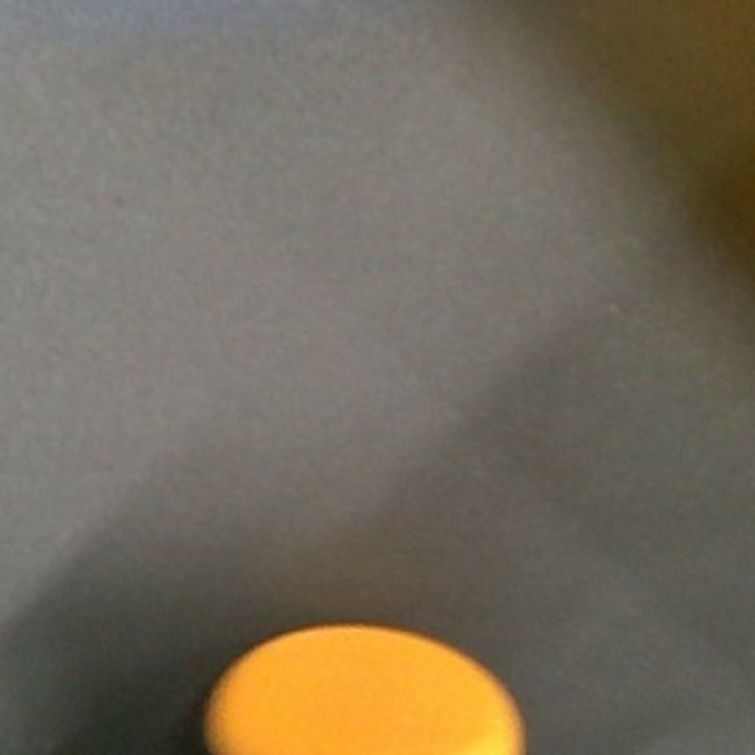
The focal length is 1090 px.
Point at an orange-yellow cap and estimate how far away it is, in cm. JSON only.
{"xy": [350, 728], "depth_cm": 13.3}
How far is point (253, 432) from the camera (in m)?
0.143
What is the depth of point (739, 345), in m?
0.150
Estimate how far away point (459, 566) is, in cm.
15.4
